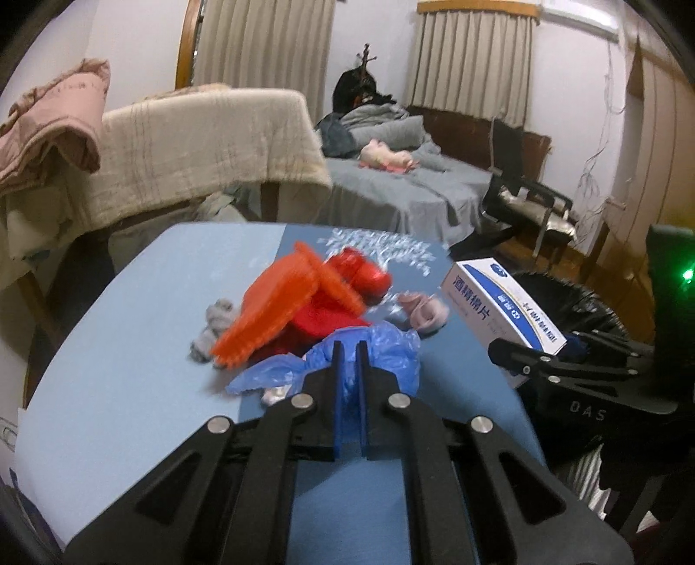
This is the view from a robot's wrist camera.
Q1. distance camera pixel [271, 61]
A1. 1851 mm

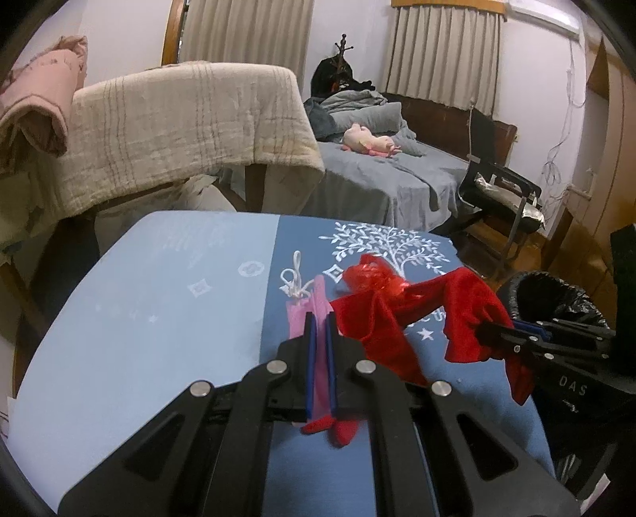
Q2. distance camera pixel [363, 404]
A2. 66 mm

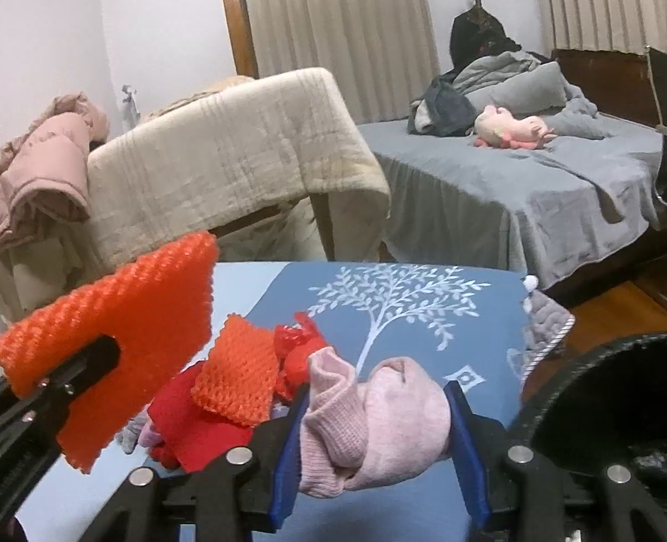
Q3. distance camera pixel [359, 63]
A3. 2337 mm

